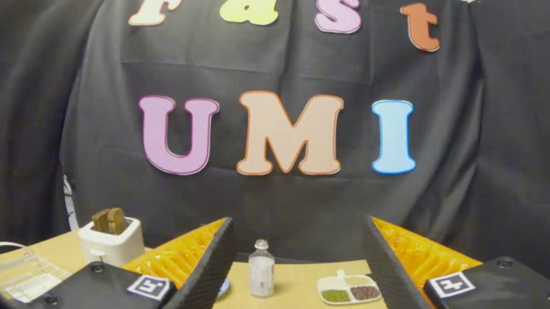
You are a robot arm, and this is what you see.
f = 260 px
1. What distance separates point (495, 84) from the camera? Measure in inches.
Depth: 30.2 inches.
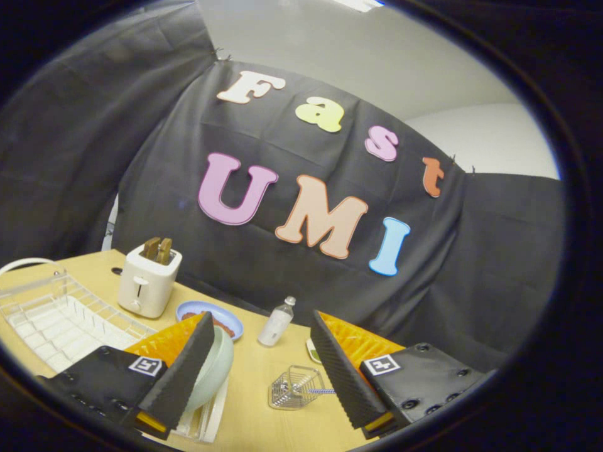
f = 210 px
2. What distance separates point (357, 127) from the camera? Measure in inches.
Depth: 36.5 inches.
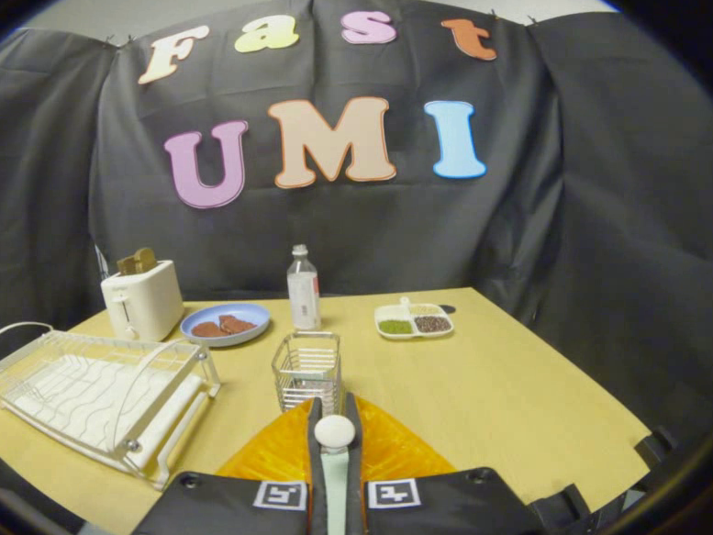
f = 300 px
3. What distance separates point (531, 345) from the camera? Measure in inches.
Depth: 19.2 inches.
